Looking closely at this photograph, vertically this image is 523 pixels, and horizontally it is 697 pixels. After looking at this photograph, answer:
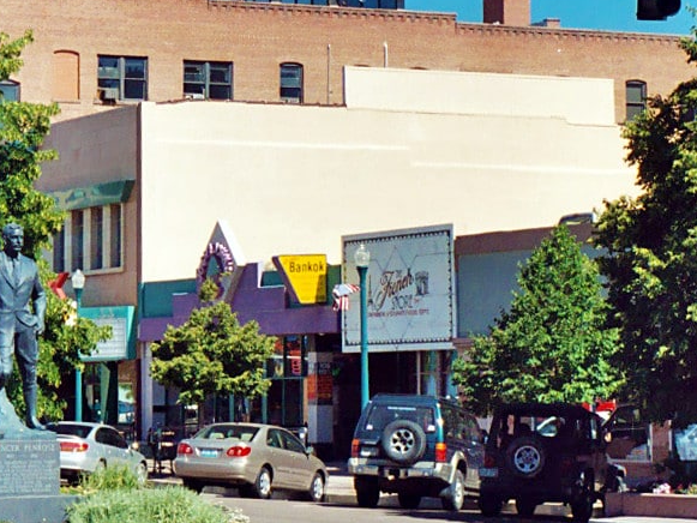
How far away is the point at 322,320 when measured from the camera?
55.2 meters

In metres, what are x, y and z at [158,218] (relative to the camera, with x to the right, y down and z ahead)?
(-5.79, -1.29, 63.40)

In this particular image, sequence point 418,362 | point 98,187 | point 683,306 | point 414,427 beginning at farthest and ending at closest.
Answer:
point 98,187 > point 418,362 > point 414,427 > point 683,306

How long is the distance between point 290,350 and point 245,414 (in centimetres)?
308

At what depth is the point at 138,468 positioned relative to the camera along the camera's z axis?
3875 centimetres

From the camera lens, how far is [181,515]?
26.2 metres

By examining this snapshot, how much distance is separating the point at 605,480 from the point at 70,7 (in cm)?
4478

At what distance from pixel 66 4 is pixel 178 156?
15.9m

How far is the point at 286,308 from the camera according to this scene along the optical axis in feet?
187

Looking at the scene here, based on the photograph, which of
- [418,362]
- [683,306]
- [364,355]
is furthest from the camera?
[418,362]

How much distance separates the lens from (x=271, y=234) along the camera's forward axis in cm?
6522

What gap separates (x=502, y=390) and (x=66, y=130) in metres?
29.0

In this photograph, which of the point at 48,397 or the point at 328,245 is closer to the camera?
the point at 48,397

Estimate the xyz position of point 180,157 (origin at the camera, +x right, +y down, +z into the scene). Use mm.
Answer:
(-5150, -3178, 63655)

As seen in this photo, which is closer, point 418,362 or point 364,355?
point 364,355

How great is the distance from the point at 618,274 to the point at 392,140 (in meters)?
33.5

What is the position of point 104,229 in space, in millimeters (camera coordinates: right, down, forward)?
(-7773, -999, 66147)

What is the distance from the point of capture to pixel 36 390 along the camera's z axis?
2803cm

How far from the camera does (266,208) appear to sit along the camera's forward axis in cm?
6522

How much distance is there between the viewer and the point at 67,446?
135 ft

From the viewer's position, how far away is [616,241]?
34.4m

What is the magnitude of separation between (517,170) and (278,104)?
856cm

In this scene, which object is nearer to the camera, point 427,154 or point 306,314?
point 306,314
